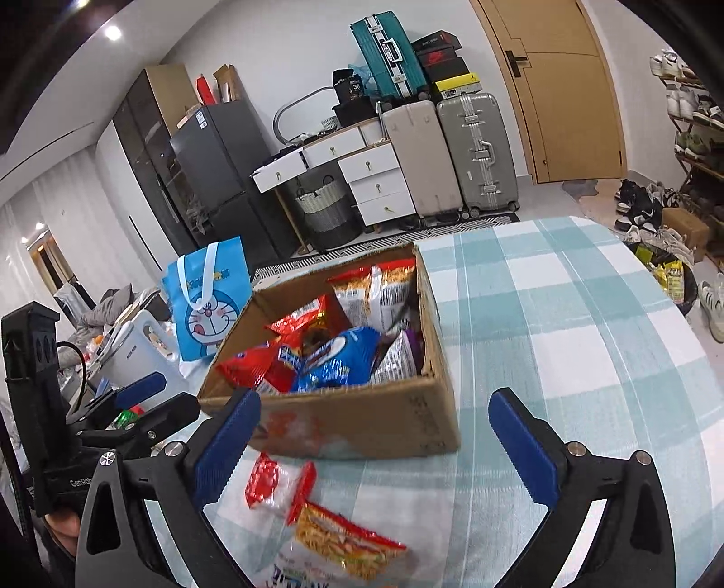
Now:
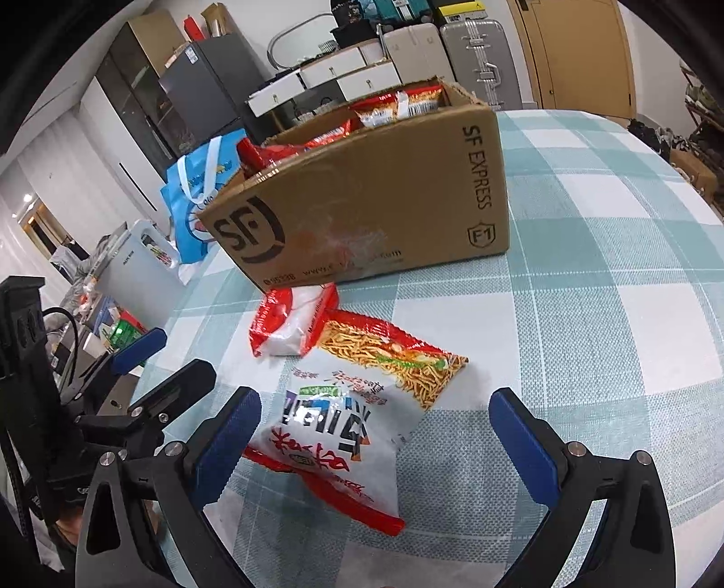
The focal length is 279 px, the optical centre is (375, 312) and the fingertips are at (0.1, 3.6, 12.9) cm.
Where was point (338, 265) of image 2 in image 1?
[313, 452]
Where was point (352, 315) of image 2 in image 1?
[321, 507]
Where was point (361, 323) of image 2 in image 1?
[328, 514]
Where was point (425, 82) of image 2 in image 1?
[400, 250]
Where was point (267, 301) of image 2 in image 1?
[258, 469]
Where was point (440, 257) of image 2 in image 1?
[398, 456]
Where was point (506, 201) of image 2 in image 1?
[452, 425]
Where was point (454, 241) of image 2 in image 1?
[409, 448]
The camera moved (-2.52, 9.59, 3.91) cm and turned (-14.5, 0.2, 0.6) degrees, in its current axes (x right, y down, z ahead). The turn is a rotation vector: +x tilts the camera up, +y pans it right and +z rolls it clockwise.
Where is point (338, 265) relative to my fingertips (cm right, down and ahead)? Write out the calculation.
In image 1: (313, 452)
Lens distortion: too large to triangulate
Estimated depth ≈ 19.4 cm
Right of the camera = (x − centre x) × depth ÷ focal length = (338 − 375) × 19.4 ÷ 279 = -2.6 cm
Down from the camera = (y − centre y) × depth ÷ focal length = (265 − 312) × 19.4 ÷ 279 = -3.3 cm
Offset = (right, down, depth) − fingertips = (-2.6, -3.3, 19.4) − (0.1, 3.6, 12.9) = (-2.7, -6.9, 6.5) cm
Between the fingers? no
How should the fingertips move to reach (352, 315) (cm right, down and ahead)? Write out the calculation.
In image 1: (321, 507)
Lens distortion: too large to triangulate
Estimated depth ≈ 15.3 cm
Right of the camera = (x − centre x) × depth ÷ focal length = (352 − 375) × 15.3 ÷ 279 = -1.3 cm
Down from the camera = (y − centre y) × depth ÷ focal length = (315 − 312) × 15.3 ÷ 279 = 0.2 cm
Offset = (right, down, depth) − fingertips = (-1.3, 0.2, 15.3) − (0.1, 3.6, 12.9) = (-1.4, -3.4, 2.4) cm
Between the fingers? no
